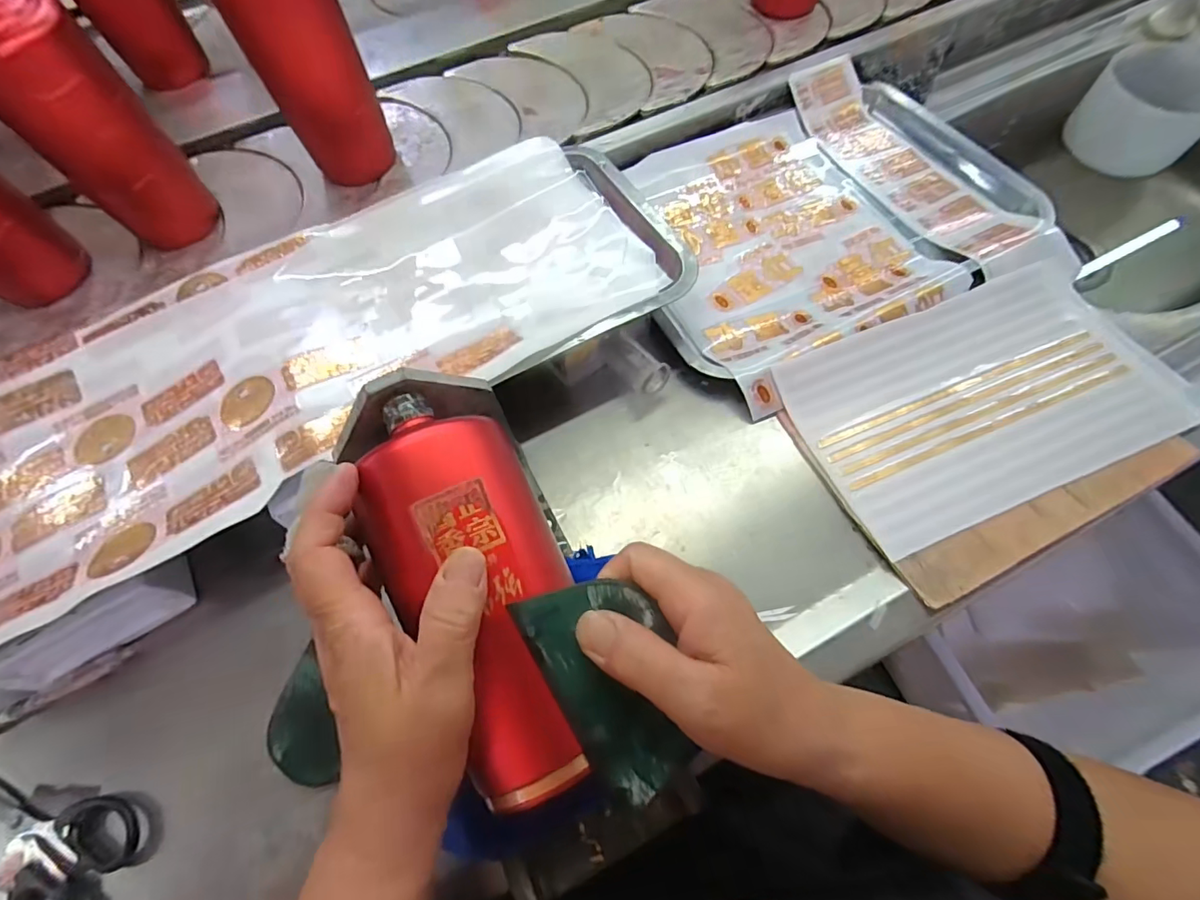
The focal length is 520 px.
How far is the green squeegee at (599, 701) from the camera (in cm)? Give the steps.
Edges: (543, 595), (650, 800)
Actual size: about 9.9 cm
Size in pixels = sqrt((650 - 543)^2 + (800 - 595)^2) = 231 px
Depth = focal length * actual size / size in pixels = 520 * 9.9 / 231 = 22.3 cm
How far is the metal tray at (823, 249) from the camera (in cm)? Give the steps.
Edges: (662, 327), (1039, 188)
Actual size: about 36.3 cm
Size in pixels = sqrt((1039 - 662)^2 + (327 - 188)^2) = 402 px
Depth = focal length * actual size / size in pixels = 520 * 36.3 / 402 = 47.0 cm
